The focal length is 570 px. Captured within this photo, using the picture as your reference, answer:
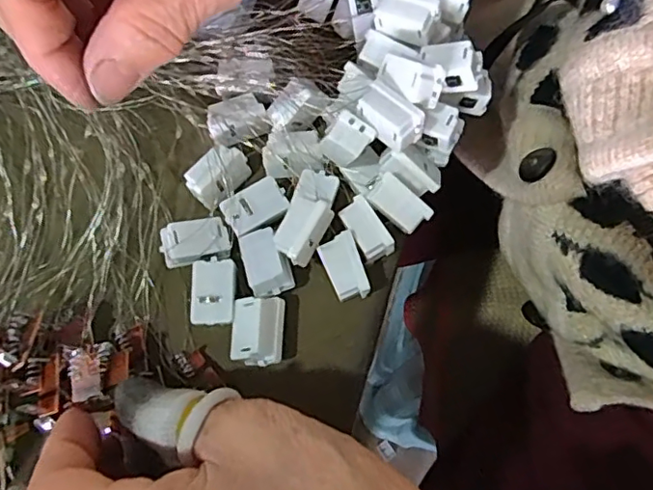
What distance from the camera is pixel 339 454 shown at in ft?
0.554

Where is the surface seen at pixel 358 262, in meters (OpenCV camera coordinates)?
(0.013, 0.007, 0.229)

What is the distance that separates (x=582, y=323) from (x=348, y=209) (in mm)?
143

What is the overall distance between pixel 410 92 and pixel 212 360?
13.4cm

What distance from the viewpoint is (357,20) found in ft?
0.820

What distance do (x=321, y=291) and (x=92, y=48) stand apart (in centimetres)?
12.5

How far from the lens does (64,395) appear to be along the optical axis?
219 millimetres

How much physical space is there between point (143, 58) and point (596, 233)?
21.1 centimetres

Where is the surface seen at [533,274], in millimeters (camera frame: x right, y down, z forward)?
(110, 16, 293)

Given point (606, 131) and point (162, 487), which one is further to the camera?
point (606, 131)

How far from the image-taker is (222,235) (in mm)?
241

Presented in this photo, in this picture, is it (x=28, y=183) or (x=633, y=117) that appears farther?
(x=28, y=183)

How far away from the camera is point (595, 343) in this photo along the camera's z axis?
0.285 meters

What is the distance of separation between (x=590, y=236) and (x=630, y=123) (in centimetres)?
8.9

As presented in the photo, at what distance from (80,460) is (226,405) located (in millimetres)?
45

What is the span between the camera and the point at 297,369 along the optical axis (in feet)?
0.767

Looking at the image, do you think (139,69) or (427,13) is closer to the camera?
(139,69)

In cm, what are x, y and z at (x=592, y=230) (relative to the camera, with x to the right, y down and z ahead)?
(12.8, -0.7, 26.6)

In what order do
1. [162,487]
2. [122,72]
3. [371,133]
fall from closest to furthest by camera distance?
[162,487] → [122,72] → [371,133]

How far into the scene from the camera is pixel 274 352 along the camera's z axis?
8.83 inches

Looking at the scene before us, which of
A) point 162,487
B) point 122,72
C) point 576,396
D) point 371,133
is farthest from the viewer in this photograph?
point 576,396

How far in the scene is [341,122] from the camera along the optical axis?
0.225 meters

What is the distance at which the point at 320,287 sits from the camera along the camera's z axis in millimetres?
245
